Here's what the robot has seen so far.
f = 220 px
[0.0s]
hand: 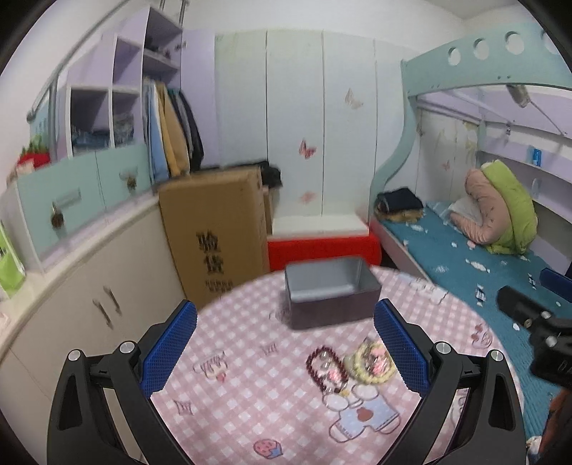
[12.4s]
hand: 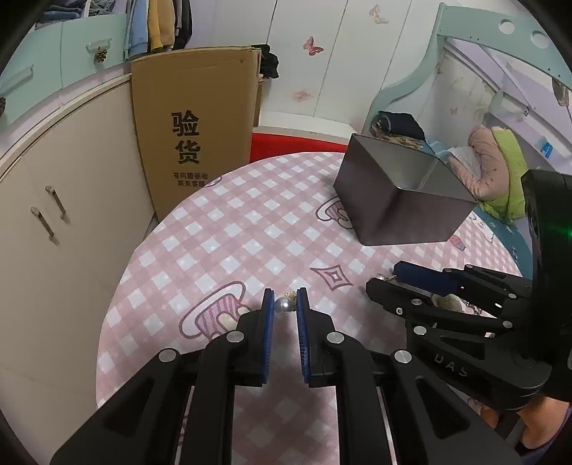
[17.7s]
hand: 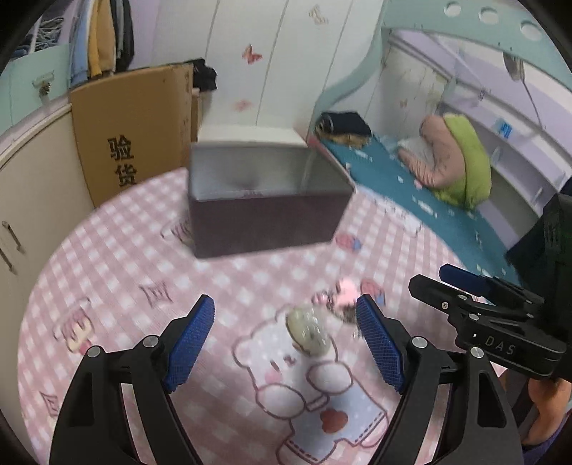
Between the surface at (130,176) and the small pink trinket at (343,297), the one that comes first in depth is the small pink trinket at (343,297).
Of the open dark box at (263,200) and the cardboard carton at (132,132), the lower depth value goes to the open dark box.
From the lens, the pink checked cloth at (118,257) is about 16.7 centimeters away.
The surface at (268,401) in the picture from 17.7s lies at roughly 12.1 centimeters from the camera.
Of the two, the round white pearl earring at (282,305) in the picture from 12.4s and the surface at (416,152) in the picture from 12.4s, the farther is the surface at (416,152) in the picture from 12.4s.
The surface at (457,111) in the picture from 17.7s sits 123.4 centimeters from the camera.
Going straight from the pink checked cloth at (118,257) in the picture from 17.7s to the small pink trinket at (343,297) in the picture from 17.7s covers 21.8 centimeters.
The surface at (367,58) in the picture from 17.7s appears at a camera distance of 108.1 centimeters.
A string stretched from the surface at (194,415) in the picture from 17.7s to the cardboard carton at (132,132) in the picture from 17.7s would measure 83.1 centimeters.
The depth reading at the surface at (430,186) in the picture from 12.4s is 25.6 centimeters.
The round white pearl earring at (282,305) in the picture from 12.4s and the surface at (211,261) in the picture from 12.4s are 6.7 centimeters apart.
